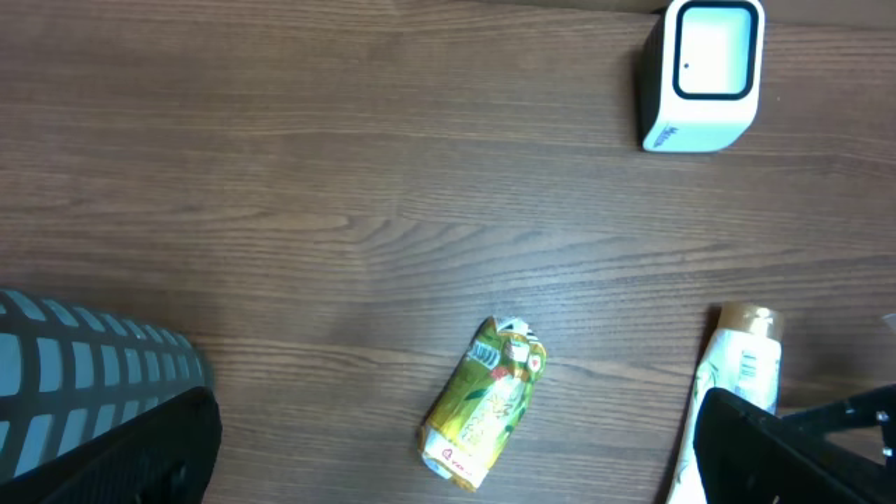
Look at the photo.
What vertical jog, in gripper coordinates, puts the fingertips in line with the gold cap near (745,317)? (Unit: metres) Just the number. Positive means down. +0.155
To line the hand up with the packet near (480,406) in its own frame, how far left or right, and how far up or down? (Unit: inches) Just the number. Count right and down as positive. (+1.0, +7.8)
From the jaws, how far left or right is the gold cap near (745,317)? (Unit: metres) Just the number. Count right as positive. +0.263
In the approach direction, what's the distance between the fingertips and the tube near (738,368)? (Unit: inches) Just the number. 9.1
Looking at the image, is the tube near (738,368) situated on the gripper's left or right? right
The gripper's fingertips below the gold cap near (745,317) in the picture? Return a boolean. True
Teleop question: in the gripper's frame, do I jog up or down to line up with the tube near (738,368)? down
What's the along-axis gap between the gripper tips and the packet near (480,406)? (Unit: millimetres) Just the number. 202
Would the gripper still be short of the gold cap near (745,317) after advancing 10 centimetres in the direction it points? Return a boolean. True
